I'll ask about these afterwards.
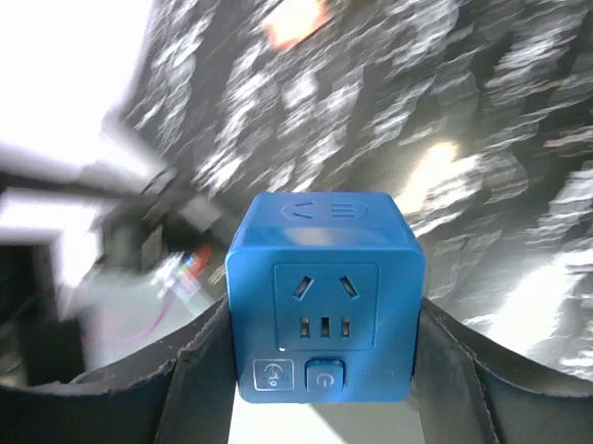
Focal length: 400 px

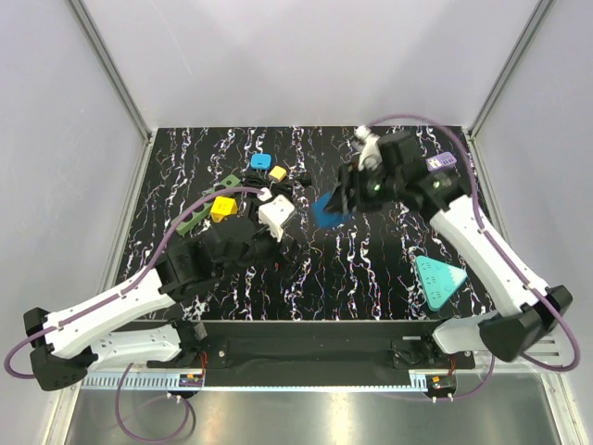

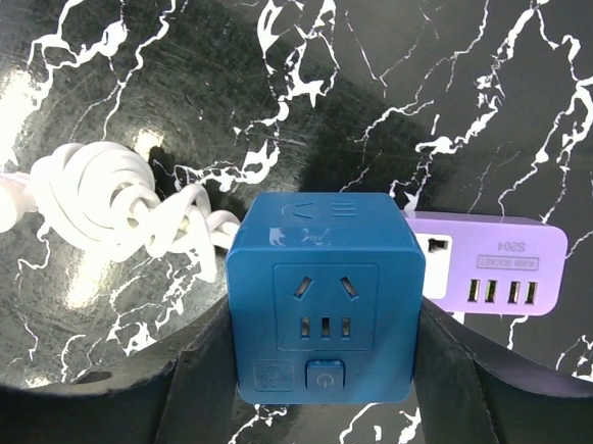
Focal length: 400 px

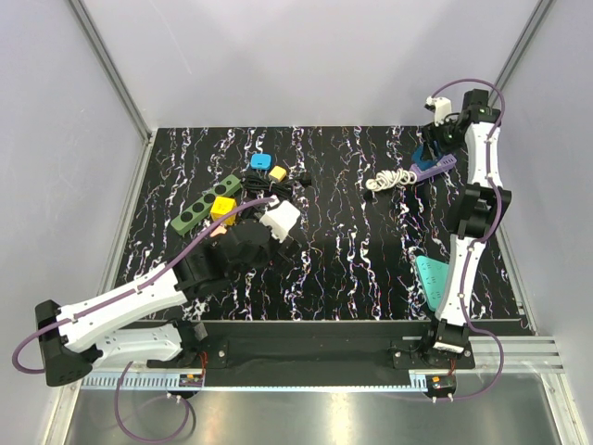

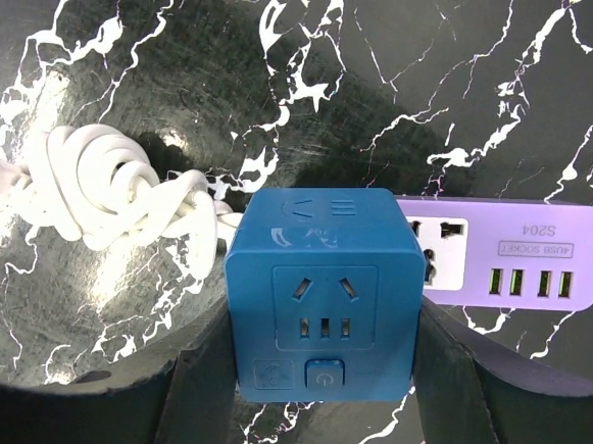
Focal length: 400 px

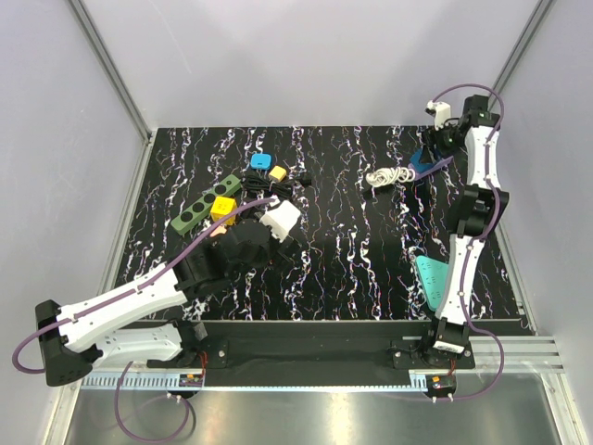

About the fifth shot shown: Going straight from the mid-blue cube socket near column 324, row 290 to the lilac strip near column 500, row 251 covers 101 mm.
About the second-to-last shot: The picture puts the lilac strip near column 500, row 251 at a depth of 180 mm.
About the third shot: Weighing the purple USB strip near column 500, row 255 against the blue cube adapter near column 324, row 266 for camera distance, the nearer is the blue cube adapter.
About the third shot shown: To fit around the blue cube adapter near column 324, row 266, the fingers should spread 58 mm.
